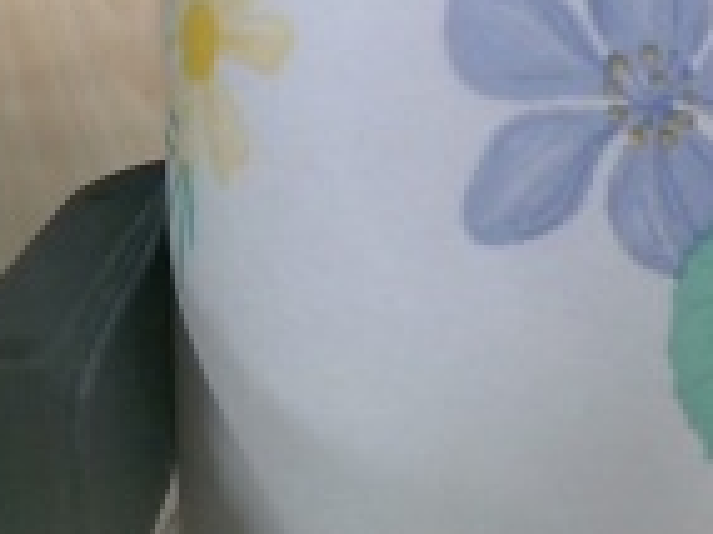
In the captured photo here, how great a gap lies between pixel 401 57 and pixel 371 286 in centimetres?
1.3

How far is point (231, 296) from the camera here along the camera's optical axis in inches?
2.66

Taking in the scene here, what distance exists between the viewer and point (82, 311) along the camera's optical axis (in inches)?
2.70

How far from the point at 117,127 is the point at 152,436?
0.907 ft

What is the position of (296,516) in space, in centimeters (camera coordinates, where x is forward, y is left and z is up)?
(6.5, 0.3, -1.4)

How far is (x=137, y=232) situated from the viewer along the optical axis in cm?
7.9

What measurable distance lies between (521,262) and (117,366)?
0.026 metres

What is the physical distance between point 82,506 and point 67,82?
0.316 m

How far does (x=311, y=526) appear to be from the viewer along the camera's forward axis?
65mm

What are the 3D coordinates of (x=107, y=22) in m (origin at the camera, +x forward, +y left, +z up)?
(0.380, 0.087, 0.086)

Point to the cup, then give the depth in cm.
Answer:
[516, 147], 5.8 cm

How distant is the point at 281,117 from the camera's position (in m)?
0.063

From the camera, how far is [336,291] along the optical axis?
62mm

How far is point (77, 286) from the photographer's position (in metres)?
0.071

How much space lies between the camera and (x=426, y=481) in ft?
0.200
